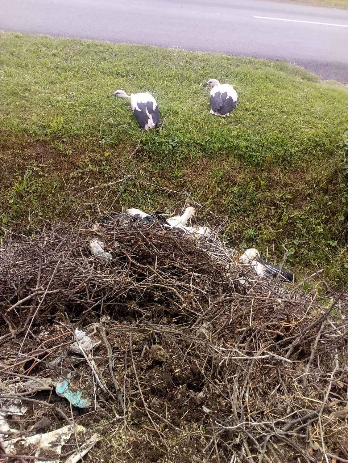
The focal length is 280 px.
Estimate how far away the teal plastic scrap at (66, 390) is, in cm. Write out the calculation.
Edges: (61, 378), (84, 408)
Real span ~ 21.0 cm
Span in the image = sqrt((84 - 61)**2 + (408 - 378)**2) = 38 px
Distance = focal length * real span / span in the image = 280 * 21.0 / 38 = 154.7 cm
